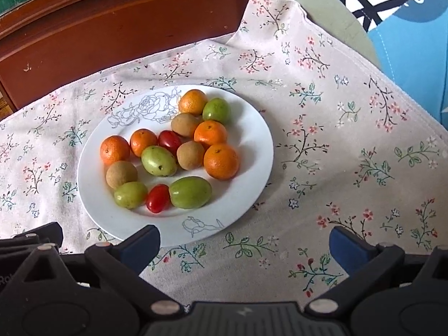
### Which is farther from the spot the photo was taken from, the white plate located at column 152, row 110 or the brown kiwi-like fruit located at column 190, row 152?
the white plate

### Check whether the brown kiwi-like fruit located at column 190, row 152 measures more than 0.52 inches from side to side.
yes

